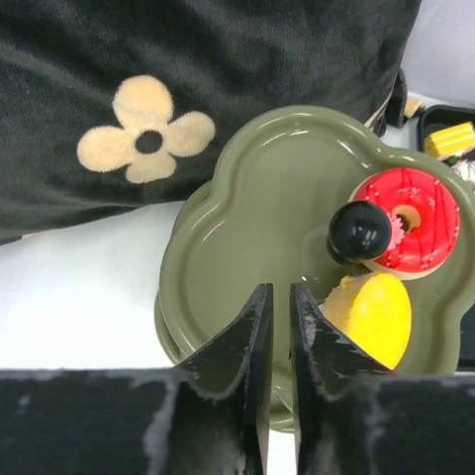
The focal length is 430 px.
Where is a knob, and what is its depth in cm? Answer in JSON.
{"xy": [359, 223], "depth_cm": 20.1}
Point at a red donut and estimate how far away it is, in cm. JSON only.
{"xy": [404, 190], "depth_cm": 25.7}
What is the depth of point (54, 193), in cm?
34.1
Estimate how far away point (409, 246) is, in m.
0.247
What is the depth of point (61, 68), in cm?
26.9
